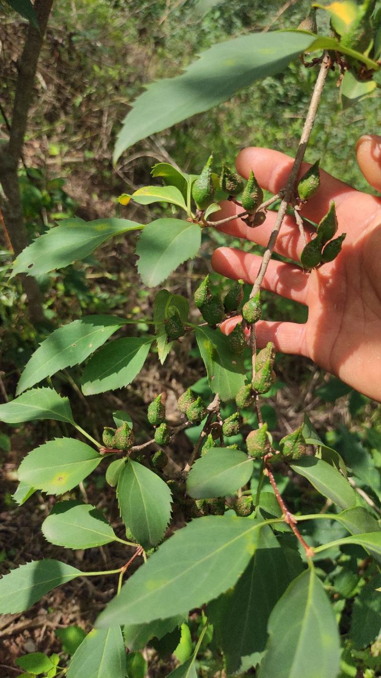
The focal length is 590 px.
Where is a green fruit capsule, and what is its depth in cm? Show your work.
Position in the image: (204, 187)
Opposite edges: (200, 209), (209, 155)
Apparent size = √((209 − 200)² + (209 − 155)²) = 55 px
Actual size ≈ 2.8 cm
Depth = focal length × actual size ÷ apparent size = 590 × 2.8 ÷ 55 = 30.0 cm
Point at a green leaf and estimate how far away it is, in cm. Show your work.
Position in the image: (209, 82)
Opposite edges: (118, 135), (307, 34)
Apparent size = √((307 − 118)² + (135 − 34)²) = 214 px
Actual size ≈ 8.5 cm
Depth = focal length × actual size ÷ apparent size = 590 × 8.5 ÷ 214 = 23.4 cm
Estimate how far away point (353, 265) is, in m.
0.43
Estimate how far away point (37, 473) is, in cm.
30.9
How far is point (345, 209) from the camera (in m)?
0.43
